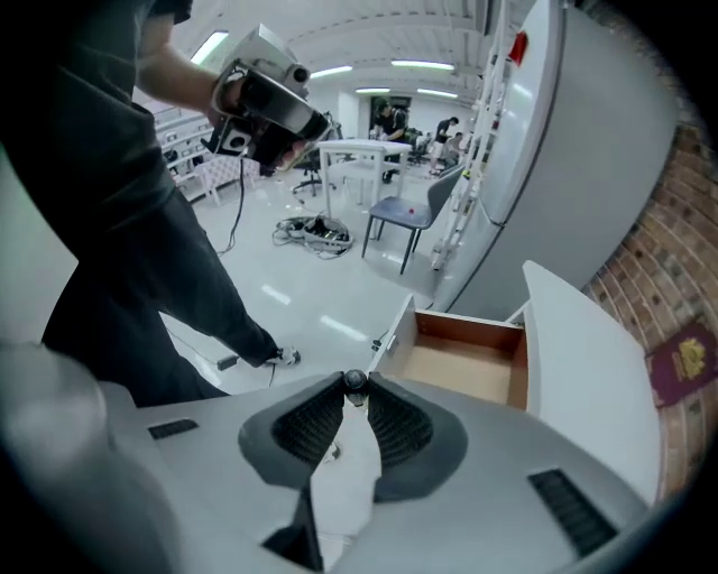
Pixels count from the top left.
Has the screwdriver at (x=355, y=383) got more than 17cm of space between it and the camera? no
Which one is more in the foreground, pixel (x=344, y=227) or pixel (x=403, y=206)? pixel (x=403, y=206)
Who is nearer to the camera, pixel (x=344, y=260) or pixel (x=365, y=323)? pixel (x=365, y=323)
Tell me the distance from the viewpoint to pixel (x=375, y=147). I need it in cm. roughly 95.2cm
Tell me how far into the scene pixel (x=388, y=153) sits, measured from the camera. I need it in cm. roughly 99.8cm
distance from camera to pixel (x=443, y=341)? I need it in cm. roughly 44.7cm
